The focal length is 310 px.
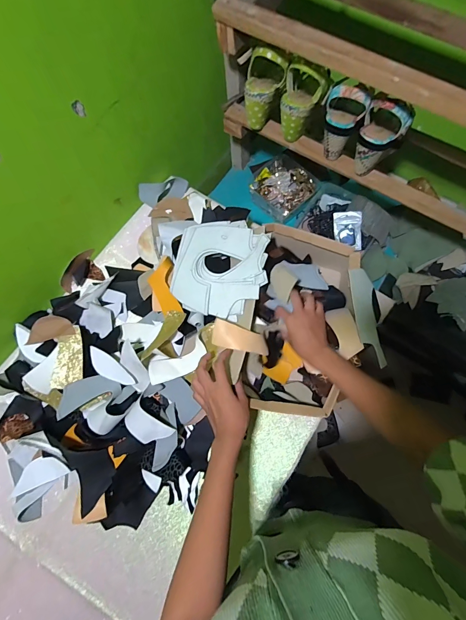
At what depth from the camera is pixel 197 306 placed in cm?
62.1

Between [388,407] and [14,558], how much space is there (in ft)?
2.26

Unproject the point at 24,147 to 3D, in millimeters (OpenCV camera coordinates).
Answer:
(-303, -238, 476)

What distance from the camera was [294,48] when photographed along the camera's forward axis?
514mm

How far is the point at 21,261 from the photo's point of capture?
58.1 centimetres

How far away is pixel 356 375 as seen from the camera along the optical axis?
1.550 ft

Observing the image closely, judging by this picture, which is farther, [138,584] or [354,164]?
[354,164]

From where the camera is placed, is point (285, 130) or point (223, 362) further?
point (285, 130)

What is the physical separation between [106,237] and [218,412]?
1.610 ft

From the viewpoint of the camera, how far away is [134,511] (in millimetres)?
575

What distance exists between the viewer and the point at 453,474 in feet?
1.03

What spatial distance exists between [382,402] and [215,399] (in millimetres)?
251

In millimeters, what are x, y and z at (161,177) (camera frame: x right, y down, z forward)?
(-175, -328, 785)

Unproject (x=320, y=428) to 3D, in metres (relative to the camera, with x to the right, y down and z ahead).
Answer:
(0.376, 0.508, 1.303)

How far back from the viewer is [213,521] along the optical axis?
397mm

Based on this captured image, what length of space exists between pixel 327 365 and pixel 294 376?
13.0 centimetres

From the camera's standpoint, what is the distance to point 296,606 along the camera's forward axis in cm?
22.7

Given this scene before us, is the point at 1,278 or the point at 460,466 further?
the point at 1,278

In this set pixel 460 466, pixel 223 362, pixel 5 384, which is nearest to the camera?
pixel 460 466

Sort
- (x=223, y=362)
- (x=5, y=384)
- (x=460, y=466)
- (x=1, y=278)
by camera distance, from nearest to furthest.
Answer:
(x=460, y=466) < (x=223, y=362) < (x=1, y=278) < (x=5, y=384)

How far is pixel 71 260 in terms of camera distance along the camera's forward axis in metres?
0.69

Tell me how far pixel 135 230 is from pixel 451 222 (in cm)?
68.7

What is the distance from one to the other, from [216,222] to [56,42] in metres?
0.35
